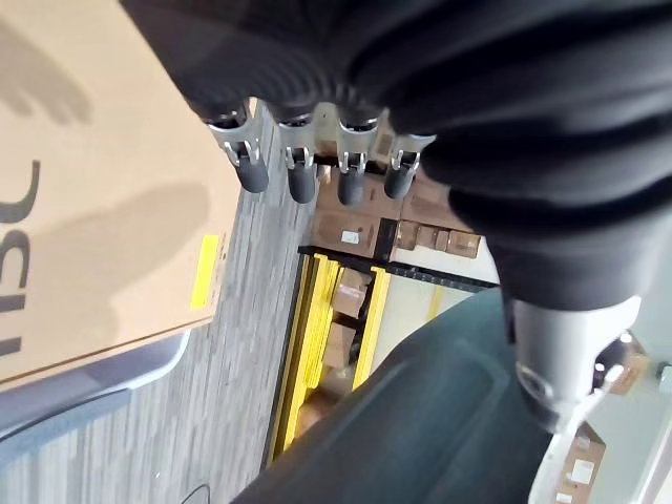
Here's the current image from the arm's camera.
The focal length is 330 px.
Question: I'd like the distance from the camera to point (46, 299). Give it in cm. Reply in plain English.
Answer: Measured from the camera, point (46, 299) is 28.0 cm away.

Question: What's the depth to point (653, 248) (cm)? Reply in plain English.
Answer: Relative to the camera, point (653, 248) sits at a depth of 6.5 cm.

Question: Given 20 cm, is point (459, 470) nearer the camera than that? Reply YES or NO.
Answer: YES

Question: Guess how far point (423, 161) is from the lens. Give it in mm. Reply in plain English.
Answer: From the viewpoint of this photo, point (423, 161) is 78 mm away.

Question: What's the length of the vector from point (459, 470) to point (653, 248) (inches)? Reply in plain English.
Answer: Going straight from point (459, 470) to point (653, 248) covers 3.7 in.

